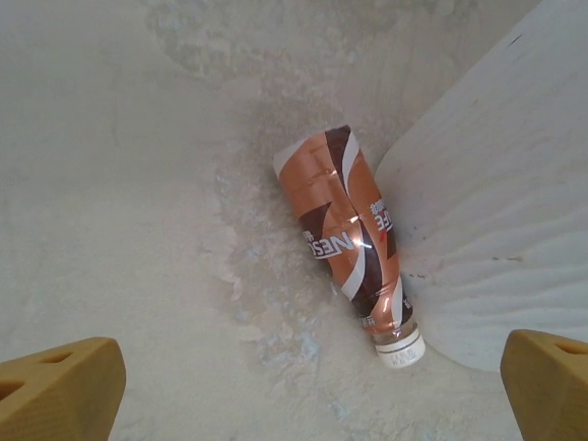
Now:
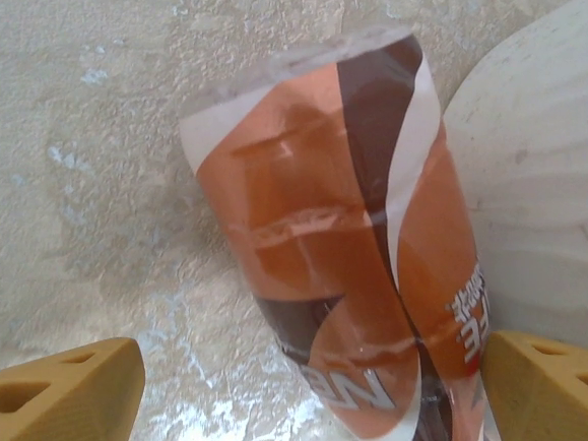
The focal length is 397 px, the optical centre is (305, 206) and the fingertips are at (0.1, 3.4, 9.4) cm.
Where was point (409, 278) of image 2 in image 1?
[353, 194]
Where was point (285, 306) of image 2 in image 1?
[311, 212]
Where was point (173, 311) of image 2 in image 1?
[262, 243]
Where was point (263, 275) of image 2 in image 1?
[303, 202]
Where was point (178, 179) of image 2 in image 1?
[263, 189]
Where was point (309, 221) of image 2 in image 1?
[317, 176]
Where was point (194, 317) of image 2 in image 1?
[270, 246]
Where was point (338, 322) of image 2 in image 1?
[330, 213]
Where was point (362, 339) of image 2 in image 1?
[339, 218]
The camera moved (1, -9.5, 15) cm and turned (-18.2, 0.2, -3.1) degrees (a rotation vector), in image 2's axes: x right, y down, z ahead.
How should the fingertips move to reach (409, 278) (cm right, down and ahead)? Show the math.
Same point in image 1: (353, 194)
Lens distortion: small
Without the rotation = (353, 194) rotated by (18.2, -0.2, 3.1) degrees = (359, 65)
Parallax in y = 65 - 278 = -213 px
Pixels from centre = 65 - 206 = -141 px
Depth = (focal length * move down - pixels from centre * move ahead) / parallax = (397 * (-9.5) - (-141) * 15) / (-213) = (-3771.5 - (-2115)) / (-213) = -1656.5 / (-213) = 7.8 cm
Right of the camera = (x - centre x) * depth / focal length = (409 - 305) * 7.8 / 397 = 2.0 cm
Down from the camera = (y - centre y) * depth / focal length = (278 - 206) * 7.8 / 397 = 1.4 cm
Offset = (right, down, depth) - fingertips = (2.0, 1.4, 7.8) - (0.1, 3.4, 9.4) = (1.9, -2.0, -1.6) cm
Between the fingers? no
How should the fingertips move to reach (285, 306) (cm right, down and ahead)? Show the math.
Same point in image 1: (311, 212)
Lens distortion: small
Without the rotation = (311, 212) rotated by (18.2, -0.2, 3.1) degrees = (313, 82)
Parallax in y = 82 - 306 = -224 px
Pixels from centre = 82 - 206 = -124 px
Depth = (focal length * move down - pixels from centre * move ahead) / parallax = (397 * (-9.5) - (-124) * 15) / (-224) = (-3771.5 - (-1860)) / (-224) = -1911.5 / (-224) = 8.5 cm
Right of the camera = (x - centre x) * depth / focal length = (285 - 305) * 8.5 / 397 = -0.4 cm
Down from the camera = (y - centre y) * depth / focal length = (306 - 206) * 8.5 / 397 = 2.1 cm
Offset = (right, down, depth) - fingertips = (-0.4, 2.1, 8.5) - (0.1, 3.4, 9.4) = (-0.5, -1.3, -0.9) cm
Between the fingers? maybe
